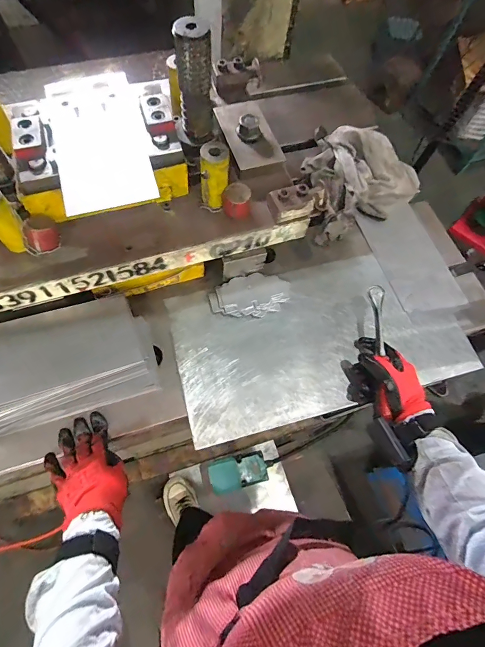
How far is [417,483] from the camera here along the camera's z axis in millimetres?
486

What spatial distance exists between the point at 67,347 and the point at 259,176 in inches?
16.21

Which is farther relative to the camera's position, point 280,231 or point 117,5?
point 117,5

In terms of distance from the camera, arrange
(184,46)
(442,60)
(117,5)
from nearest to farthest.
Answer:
(184,46)
(117,5)
(442,60)

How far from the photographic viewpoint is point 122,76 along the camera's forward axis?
1.820 ft

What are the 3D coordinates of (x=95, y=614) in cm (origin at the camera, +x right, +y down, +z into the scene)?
(-14.2, 27.9, 36.1)

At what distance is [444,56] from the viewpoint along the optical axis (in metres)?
2.120

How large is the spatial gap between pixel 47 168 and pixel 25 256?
0.429 ft

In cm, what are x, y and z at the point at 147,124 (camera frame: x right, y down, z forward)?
(-13.8, -28.9, 51.0)

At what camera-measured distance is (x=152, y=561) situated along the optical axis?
1.238 m

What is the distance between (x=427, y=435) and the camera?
510 millimetres

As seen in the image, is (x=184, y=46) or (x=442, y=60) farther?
(x=442, y=60)

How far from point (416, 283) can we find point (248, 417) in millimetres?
411

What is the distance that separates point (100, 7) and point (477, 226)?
1.795 m

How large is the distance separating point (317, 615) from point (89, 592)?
258mm

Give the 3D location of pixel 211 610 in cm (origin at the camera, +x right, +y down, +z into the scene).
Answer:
(-3.6, 31.9, 42.6)

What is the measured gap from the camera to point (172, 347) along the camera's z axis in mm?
622

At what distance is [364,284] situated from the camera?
696 millimetres

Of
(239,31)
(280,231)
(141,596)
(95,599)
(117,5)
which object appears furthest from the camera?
(117,5)

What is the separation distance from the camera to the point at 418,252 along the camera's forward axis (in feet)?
2.414

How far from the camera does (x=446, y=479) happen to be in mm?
458

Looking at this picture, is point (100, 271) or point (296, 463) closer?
point (100, 271)

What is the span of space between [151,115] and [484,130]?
7.799 feet
